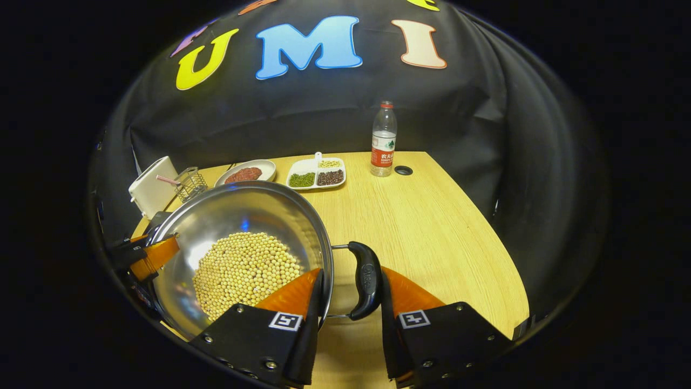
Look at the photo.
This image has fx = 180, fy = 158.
[INFO] camera distance the spot at (441, 143) minus the desk @ (432, 227): 237 millimeters
[INFO] the spot at (407, 139) depth from viewpoint: 551 millimeters
[INFO] direct distance the spot at (441, 143)–the desk @ (432, 227): 420 millimeters
[INFO] distance from the spot at (415, 239) to the spot at (337, 153): 428 millimeters
